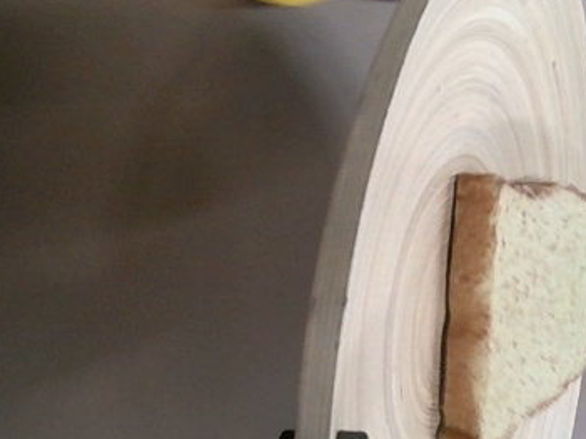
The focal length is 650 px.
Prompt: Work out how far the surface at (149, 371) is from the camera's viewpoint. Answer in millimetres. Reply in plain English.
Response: The surface at (149, 371) has a depth from the camera of 285 mm.

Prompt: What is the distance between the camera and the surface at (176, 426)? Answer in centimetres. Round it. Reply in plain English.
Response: In this image, the depth of the surface at (176, 426) is roughly 30 cm.

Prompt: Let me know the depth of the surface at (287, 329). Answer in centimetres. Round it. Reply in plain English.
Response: The distance between the lens and the surface at (287, 329) is 35 cm.

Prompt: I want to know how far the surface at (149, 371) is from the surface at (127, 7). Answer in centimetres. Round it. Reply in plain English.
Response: Between the surface at (149, 371) and the surface at (127, 7), the distance is 15 cm.

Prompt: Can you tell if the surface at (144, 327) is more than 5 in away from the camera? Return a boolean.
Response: True

